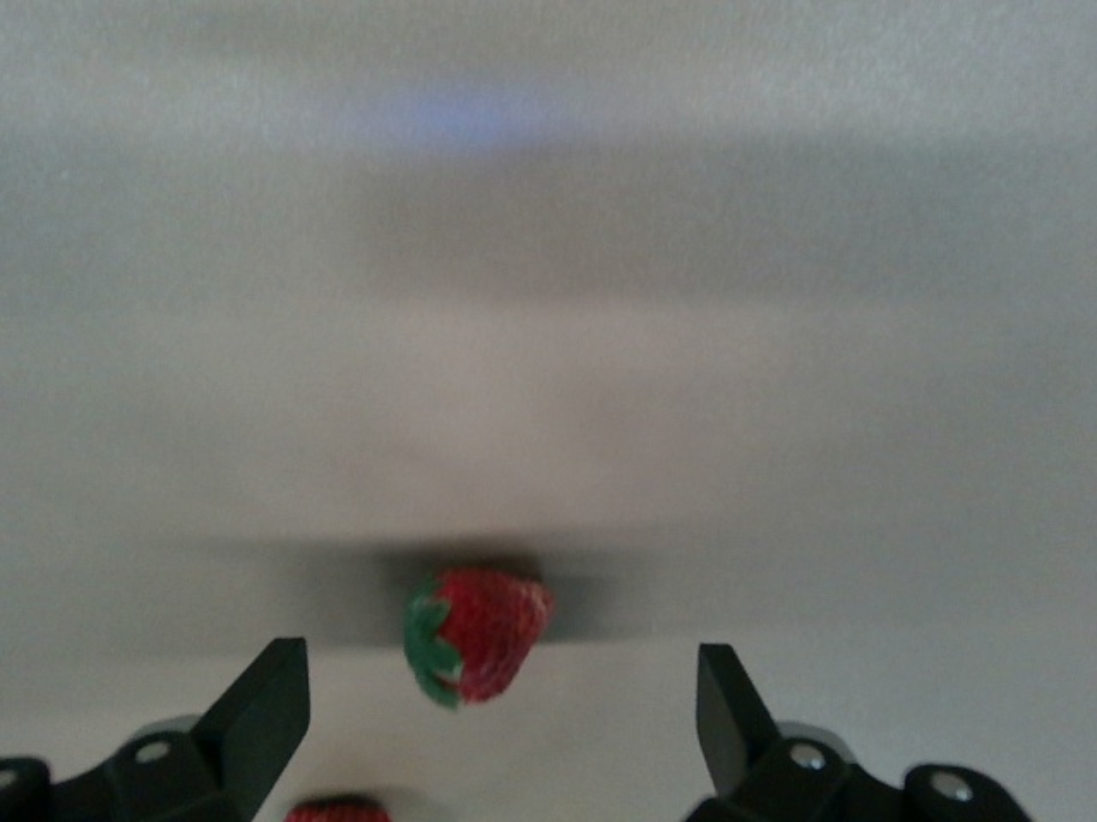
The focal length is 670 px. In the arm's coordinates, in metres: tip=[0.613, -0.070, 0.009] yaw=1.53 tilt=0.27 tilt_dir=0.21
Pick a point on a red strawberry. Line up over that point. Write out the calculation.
Red strawberry: pixel (473, 624)
Going straight down, the gripper lands at: (509, 654)
Offset right in the image ≈ -0.008 m
Offset up in the image ≈ 0.015 m
Image right, in the arm's axes = (cos(yaw), sin(yaw)) = (cos(1.53), sin(1.53)) = (0.041, 0.999)
Image up, in the arm's axes = (-sin(yaw), cos(yaw)) = (-0.999, 0.041)
Move = offset right · image right + offset up · image up = -0.008 · (0.041, 0.999) + 0.015 · (-0.999, 0.041) = (-0.015, -0.007) m
Target = tip + move = (0.613, -0.070) + (-0.015, -0.007) = (0.598, -0.077) m
Distance to move = √((-0.015)² + (-0.007)²) = 0.017 m
Already lined up (within 0.02 m)? 0.017 < 0.02, so yes
